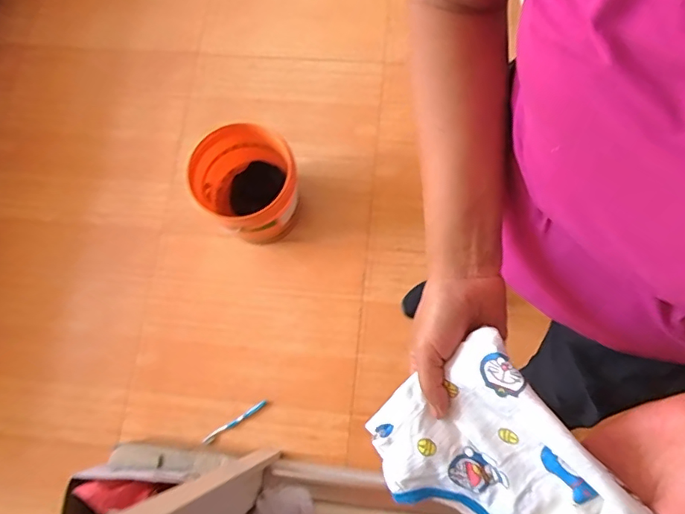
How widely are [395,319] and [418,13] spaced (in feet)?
3.32

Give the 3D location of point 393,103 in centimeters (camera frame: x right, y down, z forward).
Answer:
(15.2, -45.6, 148.1)

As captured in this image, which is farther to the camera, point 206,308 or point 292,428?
point 206,308

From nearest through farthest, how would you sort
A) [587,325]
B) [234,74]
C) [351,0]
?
[587,325] → [234,74] → [351,0]

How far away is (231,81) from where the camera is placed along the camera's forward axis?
1.52 m

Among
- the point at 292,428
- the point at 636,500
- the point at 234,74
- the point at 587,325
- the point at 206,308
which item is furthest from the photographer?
the point at 234,74

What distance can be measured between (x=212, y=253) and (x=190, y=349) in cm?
27.7

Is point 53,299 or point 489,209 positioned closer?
point 489,209

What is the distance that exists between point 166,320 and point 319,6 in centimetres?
118.3

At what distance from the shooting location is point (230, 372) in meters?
1.30

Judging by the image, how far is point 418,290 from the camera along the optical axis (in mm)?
1326

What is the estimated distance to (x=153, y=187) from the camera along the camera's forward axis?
4.751ft

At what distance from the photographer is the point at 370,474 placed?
115.9cm

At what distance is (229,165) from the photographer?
1.32 meters

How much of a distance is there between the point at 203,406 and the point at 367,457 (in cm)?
43.2

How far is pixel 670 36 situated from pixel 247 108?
1414 mm

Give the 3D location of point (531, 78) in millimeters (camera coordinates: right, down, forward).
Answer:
(106, -100, 278)

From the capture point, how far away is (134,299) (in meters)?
1.38

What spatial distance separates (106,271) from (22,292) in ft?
0.73

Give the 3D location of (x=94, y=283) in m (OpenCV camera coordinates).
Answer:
(-0.685, 0.073, 1.375)

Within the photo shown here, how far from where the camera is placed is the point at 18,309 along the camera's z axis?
134.7 cm

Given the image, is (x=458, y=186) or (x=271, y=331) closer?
(x=458, y=186)

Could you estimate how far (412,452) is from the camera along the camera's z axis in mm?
417
